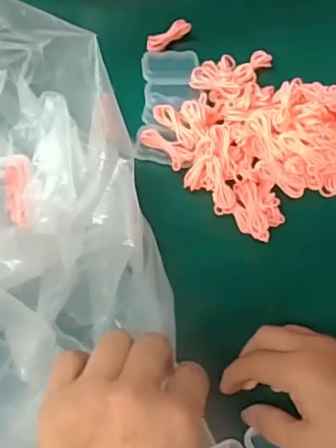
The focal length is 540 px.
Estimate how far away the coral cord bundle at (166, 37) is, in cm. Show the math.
Endpoints: (146, 48), (191, 23)
Physical size ≈ 5.2 cm
Size in the image = √((191 - 146)² + (48 - 23)²) = 51 px
Depth = focal length · physical size / size in the image = 540 · 5.2 / 51 = 55.1 cm
